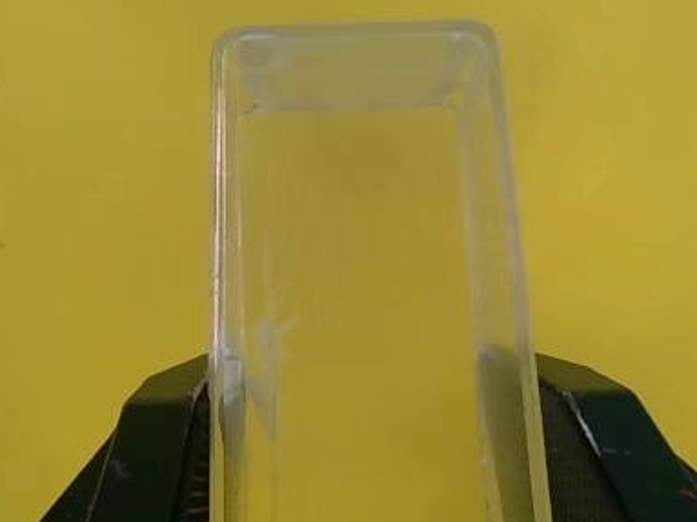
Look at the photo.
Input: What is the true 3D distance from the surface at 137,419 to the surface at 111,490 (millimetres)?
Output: 9
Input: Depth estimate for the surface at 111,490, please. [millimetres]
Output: 64
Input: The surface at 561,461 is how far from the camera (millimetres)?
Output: 78
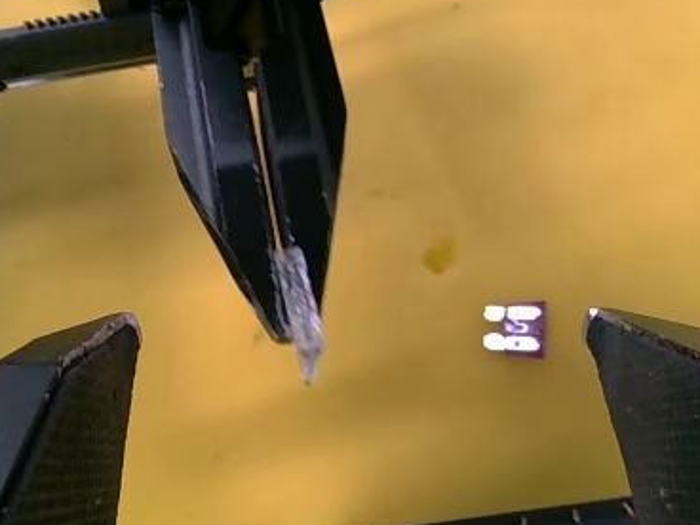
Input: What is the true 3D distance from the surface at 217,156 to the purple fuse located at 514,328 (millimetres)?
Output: 133
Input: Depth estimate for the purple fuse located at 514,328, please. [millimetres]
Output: 231
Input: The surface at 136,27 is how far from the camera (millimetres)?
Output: 156
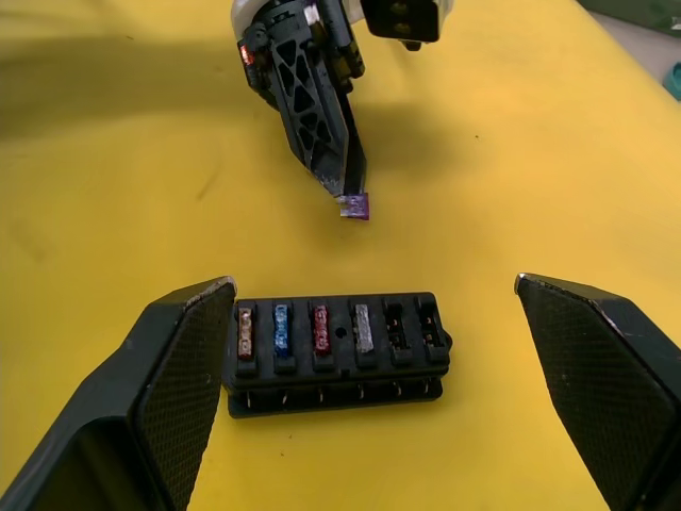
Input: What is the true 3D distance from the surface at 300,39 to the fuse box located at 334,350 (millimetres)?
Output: 138
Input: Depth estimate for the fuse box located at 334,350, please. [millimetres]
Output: 164
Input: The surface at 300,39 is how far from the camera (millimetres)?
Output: 188
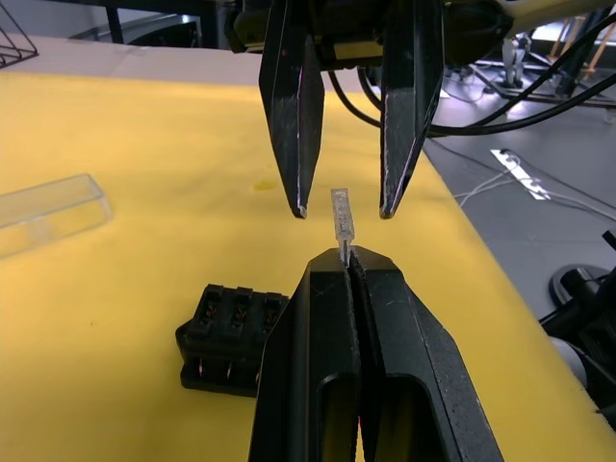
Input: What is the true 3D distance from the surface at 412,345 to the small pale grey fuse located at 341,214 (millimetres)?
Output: 40
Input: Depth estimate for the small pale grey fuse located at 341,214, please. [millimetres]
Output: 94
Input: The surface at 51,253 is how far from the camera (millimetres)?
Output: 230
